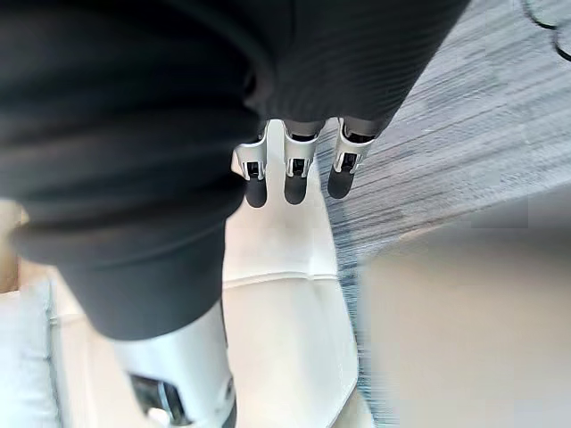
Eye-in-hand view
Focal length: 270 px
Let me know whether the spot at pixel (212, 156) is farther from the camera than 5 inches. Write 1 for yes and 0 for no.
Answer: 0
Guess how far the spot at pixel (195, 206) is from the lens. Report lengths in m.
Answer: about 0.063 metres
